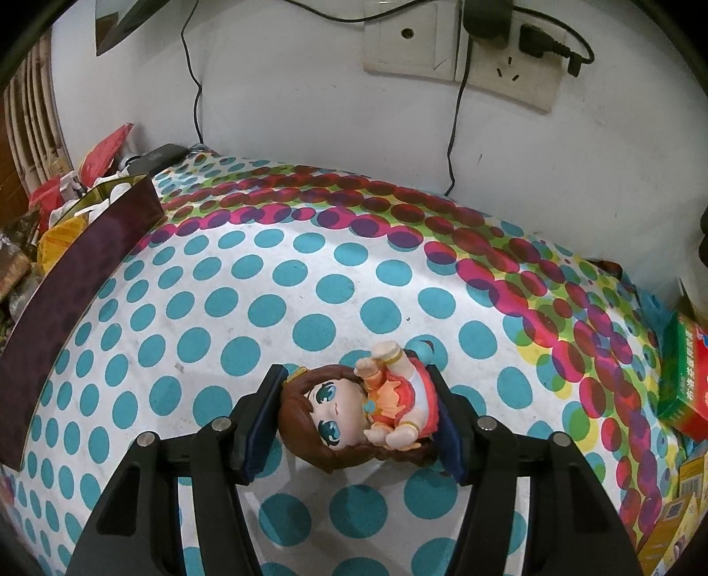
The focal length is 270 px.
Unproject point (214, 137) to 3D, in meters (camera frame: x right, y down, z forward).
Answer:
(-0.219, -0.259, 0.333)

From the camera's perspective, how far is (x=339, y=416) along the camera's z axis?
0.086 metres

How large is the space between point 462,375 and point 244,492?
0.121 meters

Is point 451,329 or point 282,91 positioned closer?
point 451,329

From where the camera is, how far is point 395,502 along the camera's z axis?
92 millimetres

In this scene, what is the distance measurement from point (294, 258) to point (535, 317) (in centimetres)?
17.1

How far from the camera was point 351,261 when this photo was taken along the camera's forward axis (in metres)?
0.186

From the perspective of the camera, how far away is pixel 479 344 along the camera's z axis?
0.142 meters

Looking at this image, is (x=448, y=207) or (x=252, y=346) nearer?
(x=252, y=346)

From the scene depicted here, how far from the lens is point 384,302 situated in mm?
162

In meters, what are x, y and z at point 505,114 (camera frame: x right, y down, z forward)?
(0.126, -0.155, 0.160)

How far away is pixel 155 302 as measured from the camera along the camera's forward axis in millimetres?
163

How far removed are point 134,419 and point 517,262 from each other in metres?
0.284

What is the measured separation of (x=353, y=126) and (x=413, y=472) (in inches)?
11.45

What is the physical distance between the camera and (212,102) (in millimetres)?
285

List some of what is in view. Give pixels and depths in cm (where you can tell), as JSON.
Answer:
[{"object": "small doll", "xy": [354, 411], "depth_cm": 8.7}, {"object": "wall socket", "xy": [483, 70]}]

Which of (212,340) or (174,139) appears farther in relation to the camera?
(174,139)

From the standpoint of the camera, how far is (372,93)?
20.3cm
